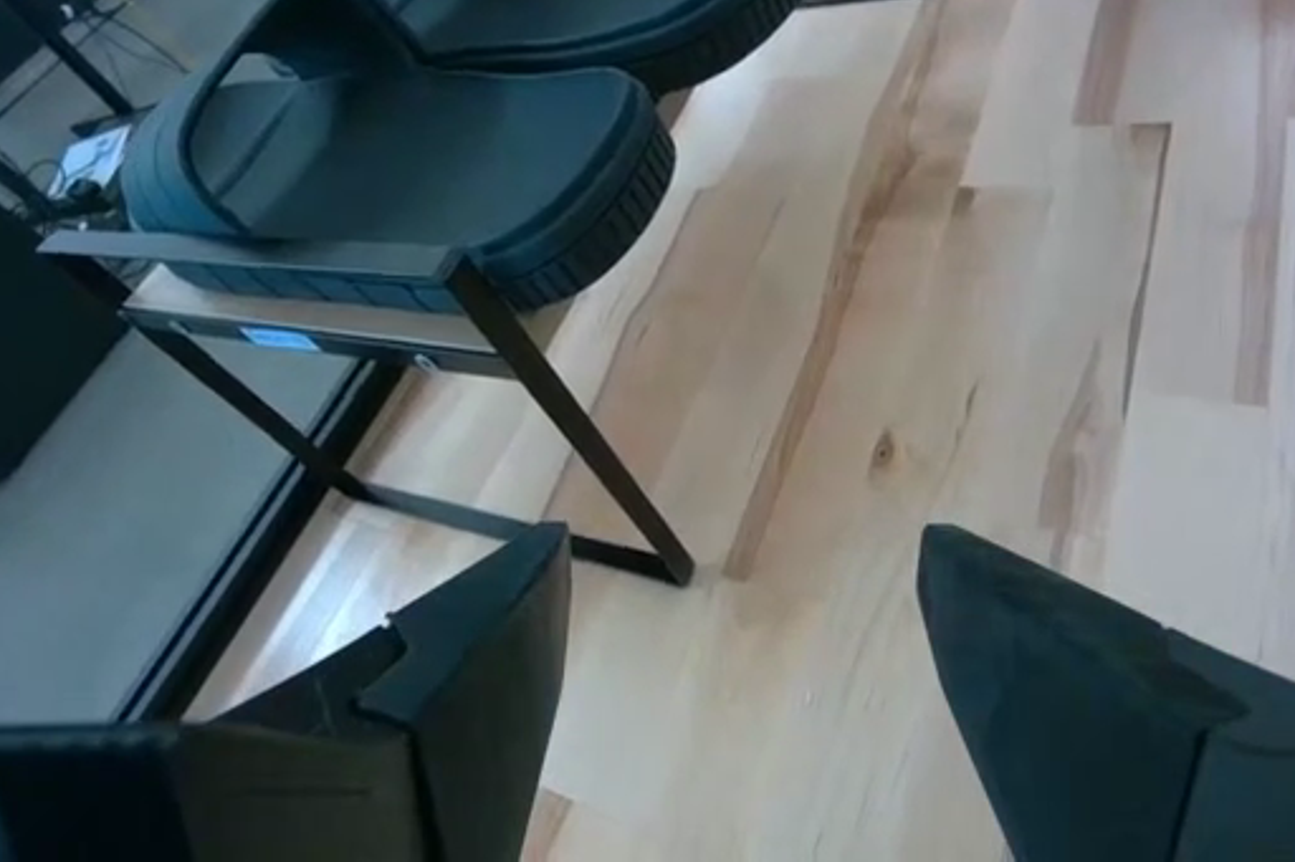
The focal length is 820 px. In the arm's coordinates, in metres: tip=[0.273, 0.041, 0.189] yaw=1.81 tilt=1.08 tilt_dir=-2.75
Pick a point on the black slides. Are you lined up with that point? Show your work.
Black slides: at (441, 130)
Going straight down, the gripper lands: below the image
Error right in the image ≈ -0.083 m
Error up in the image ≈ 0.162 m
Image right, in the arm's axes = (cos(yaw), sin(yaw)) = (cos(1.81), sin(1.81)) = (-0.237, 0.972)
Image up, in the arm's axes = (-sin(yaw), cos(yaw)) = (-0.972, -0.237)
Move = error right * image right + error up * image up = -0.083 * (-0.237, 0.972) + 0.162 * (-0.972, -0.237) = (-0.138, -0.119) m
Target = tip + move = (0.273, 0.041) + (-0.138, -0.119) = (0.135, -0.078) m
Distance to move = sqrt((-0.138)^2 + (-0.119)^2) = 0.182 m
Lined up (within 0.02 m)? 0.182 >= 0.02, so no
